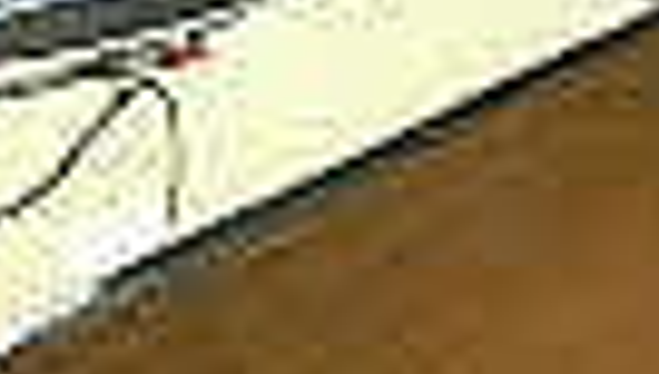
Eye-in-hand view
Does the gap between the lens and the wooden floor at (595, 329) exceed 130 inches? no
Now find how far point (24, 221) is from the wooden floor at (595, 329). about 40.8 inches
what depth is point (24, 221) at about 33.3 inches
